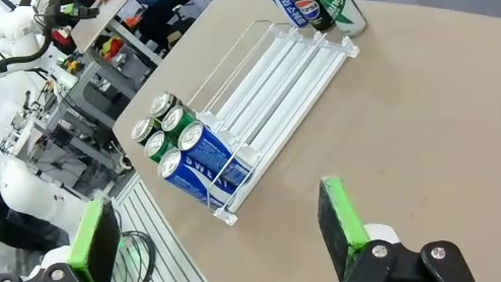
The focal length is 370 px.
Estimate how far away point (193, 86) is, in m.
0.950
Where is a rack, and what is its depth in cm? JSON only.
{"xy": [258, 108], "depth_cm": 71.3}
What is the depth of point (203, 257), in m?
0.580
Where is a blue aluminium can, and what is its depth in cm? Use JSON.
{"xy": [179, 168], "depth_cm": 53.1}
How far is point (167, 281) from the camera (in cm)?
79.4
